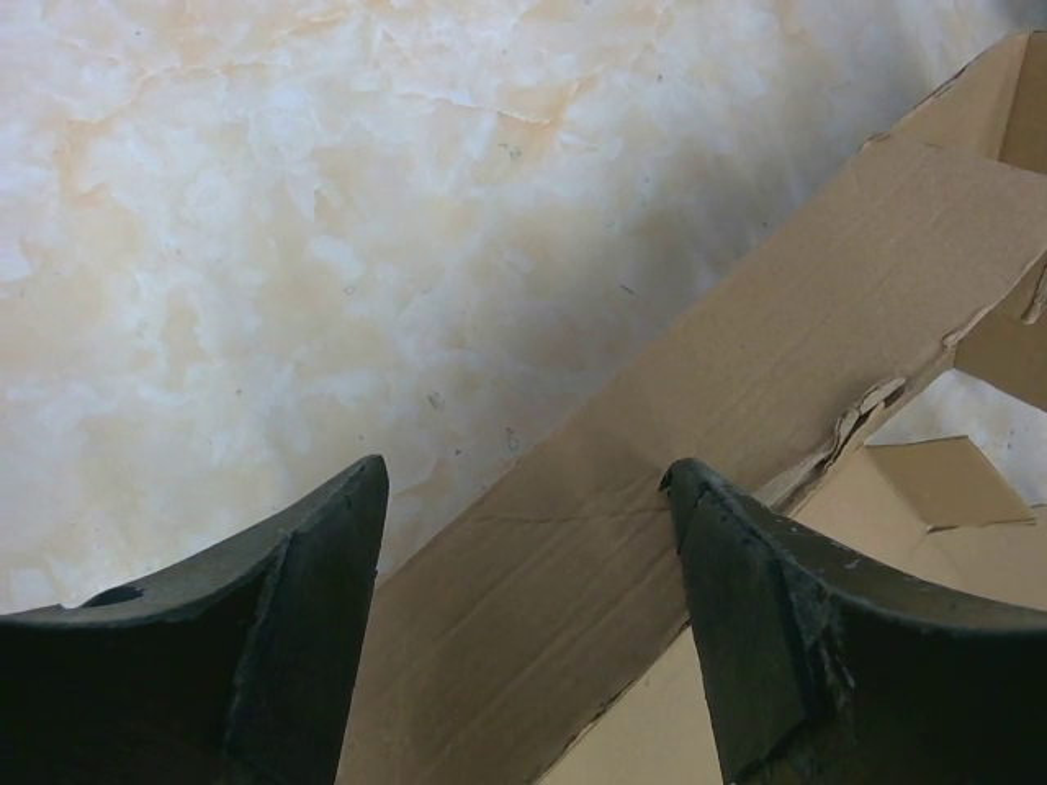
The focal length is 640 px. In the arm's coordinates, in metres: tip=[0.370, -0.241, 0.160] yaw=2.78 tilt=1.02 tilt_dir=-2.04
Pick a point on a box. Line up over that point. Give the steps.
Box: at (507, 636)
Spot straight below the gripper: (526, 476)
Gap right in the picture ~ -0.006 m
Gap up in the picture ~ -0.037 m
Picture right, in the arm's axes = (cos(yaw), sin(yaw)) = (cos(2.78), sin(2.78)) = (-0.935, 0.354)
Picture up, in the arm's axes = (-sin(yaw), cos(yaw)) = (-0.354, -0.935)
Move = gap right * picture right + gap up * picture up = -0.006 * (-0.935, 0.354) + (-0.037) * (-0.354, -0.935) = (0.019, 0.032) m
Goal = tip + move = (0.370, -0.241) + (0.019, 0.032) = (0.389, -0.209) m
Distance to move = sqrt(0.019**2 + 0.032**2) = 0.037 m
Lined up before the move (within 0.02 m)? 0.037 >= 0.02, so no
